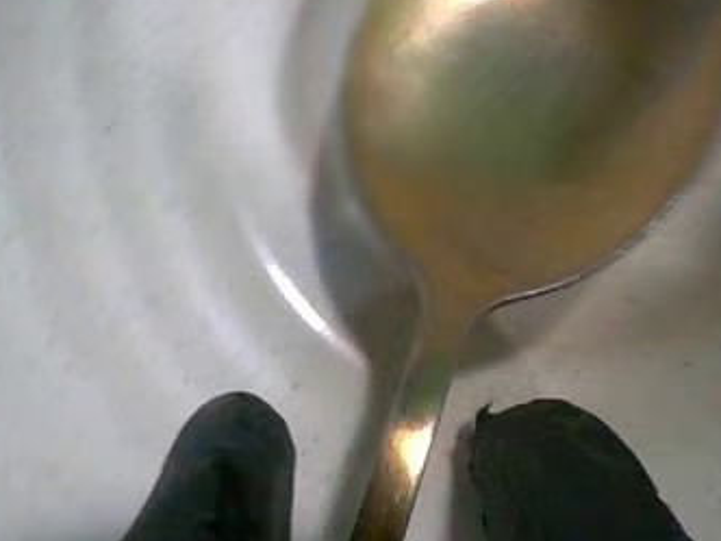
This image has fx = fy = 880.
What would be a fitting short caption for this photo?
Gripper reaching for a shiny metal spoon

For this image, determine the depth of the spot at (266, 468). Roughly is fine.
approx. 0.08 m

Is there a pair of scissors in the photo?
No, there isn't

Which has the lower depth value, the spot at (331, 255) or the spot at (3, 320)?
the spot at (3, 320)

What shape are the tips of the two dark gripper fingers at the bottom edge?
Rounded

